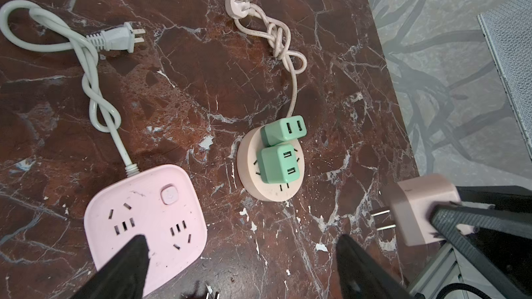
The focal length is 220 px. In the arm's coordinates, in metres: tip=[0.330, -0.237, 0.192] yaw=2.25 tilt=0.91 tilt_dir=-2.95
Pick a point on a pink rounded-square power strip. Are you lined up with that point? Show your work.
Pink rounded-square power strip: pixel (149, 204)
Spot straight below the gripper: (162, 221)
Offset right in the image ≈ -0.013 m
Offset up in the image ≈ 0.016 m
Image right, in the arm's axes = (cos(yaw), sin(yaw)) = (cos(2.25), sin(2.25)) = (-0.628, 0.778)
Image up, in the arm's axes = (-sin(yaw), cos(yaw)) = (-0.778, -0.628)
Move = offset right × image right + offset up × image up = -0.013 × (-0.628, 0.778) + 0.016 × (-0.778, -0.628) = (-0.004, -0.020) m
Goal = tip + move = (0.330, -0.237) + (-0.004, -0.020) = (0.326, -0.257) m
Distance to move = √((-0.004)² + (-0.020)²) = 0.02040 m
Lined up (within 0.02 m)? 0.02040 ≥ 0.02, so no
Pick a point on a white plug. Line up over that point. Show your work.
White plug: pixel (237, 1)
Spot straight below the gripper: (162, 221)
Offset right in the image ≈ 0.077 m
Offset up in the image ≈ 0.281 m
Image right, in the arm's axes = (cos(yaw), sin(yaw)) = (cos(2.25), sin(2.25)) = (-0.628, 0.778)
Image up, in the arm's axes = (-sin(yaw), cos(yaw)) = (-0.778, -0.628)
Move = offset right × image right + offset up × image up = 0.077 × (-0.628, 0.778) + 0.281 × (-0.778, -0.628) = (-0.267, -0.117) m
Goal = tip + move = (0.330, -0.237) + (-0.267, -0.117) = (0.063, -0.354) m
Distance to move = √((-0.267)² + (-0.117)²) = 0.292 m
Lined up before moving (within 0.02 m)? 0.292 ≥ 0.02, so no
